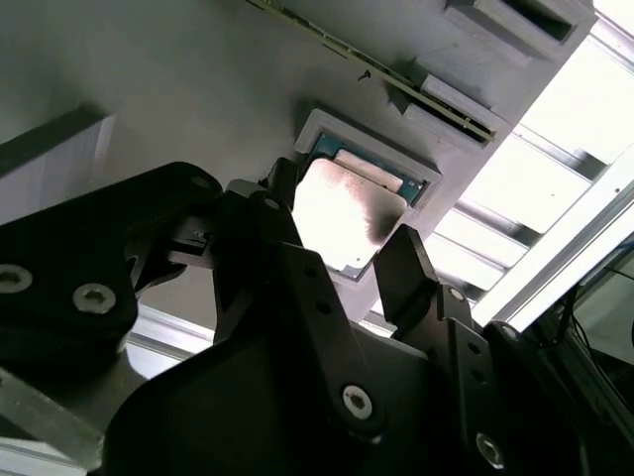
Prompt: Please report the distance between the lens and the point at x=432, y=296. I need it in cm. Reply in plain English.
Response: The depth of the point at x=432, y=296 is 12.5 centimeters.

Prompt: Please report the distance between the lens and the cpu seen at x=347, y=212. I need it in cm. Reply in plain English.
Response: The depth of the cpu seen at x=347, y=212 is 15.8 centimeters.

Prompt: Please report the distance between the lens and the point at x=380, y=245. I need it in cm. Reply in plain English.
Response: The depth of the point at x=380, y=245 is 16.6 centimeters.

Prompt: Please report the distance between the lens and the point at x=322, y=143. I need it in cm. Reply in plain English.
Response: The depth of the point at x=322, y=143 is 14.6 centimeters.

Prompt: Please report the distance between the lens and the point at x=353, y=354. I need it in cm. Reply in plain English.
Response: The depth of the point at x=353, y=354 is 7.4 centimeters.

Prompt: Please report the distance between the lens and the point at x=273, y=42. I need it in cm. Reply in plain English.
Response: The depth of the point at x=273, y=42 is 13.9 centimeters.

